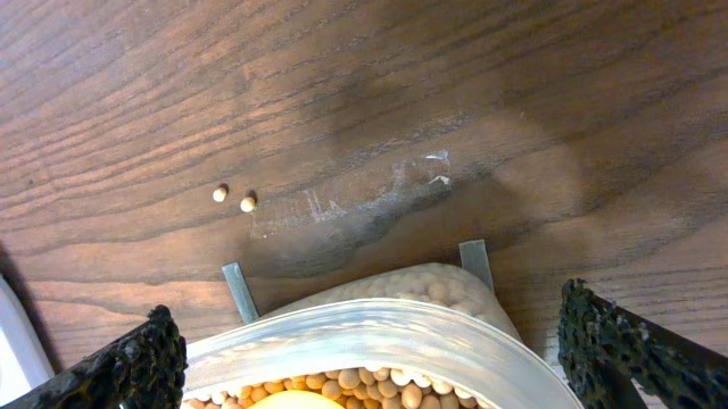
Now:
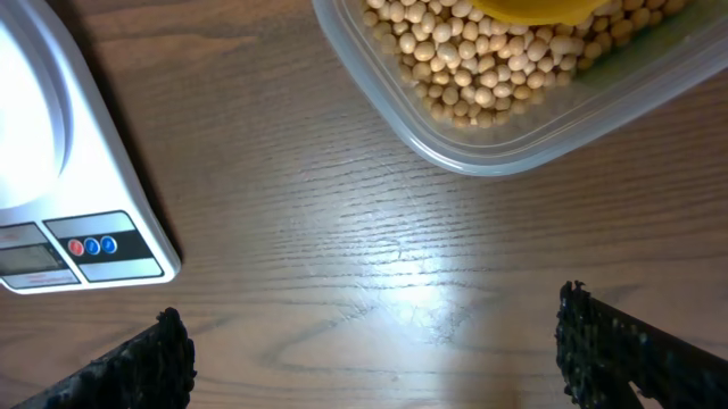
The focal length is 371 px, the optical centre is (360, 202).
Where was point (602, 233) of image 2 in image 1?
out of view
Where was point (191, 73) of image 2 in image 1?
[101, 334]
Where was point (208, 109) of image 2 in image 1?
hidden
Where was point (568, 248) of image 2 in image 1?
out of view
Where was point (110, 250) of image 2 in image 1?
out of view
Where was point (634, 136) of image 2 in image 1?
out of view
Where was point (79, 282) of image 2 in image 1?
out of view
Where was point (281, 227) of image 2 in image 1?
out of view
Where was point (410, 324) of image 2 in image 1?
out of view
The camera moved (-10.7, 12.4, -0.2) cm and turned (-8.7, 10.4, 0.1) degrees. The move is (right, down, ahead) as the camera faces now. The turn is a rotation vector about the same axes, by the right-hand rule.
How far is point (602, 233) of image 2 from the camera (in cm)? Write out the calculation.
In image 1: out of view, so can't triangulate
Depth by eye ≈ 20.9 cm
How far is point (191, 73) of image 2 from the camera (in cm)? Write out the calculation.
In image 1: (101, 334)
Lens distortion: small
With the camera's turn undone = (101, 334) rotated by (8.7, -10.4, -0.1) degrees = (1, 289)
Shift in y = 289 - 73 = 216 px
Pixels from centre = 289 - 202 = 87 px
Depth = (focal length · move down - pixels from centre · move ahead) / shift = (371 · 12.4 - 87 · (-0.2)) / 216 = (4600.4 - (-17.4)) / 216 = 4617.8 / 216 = 21.4 cm
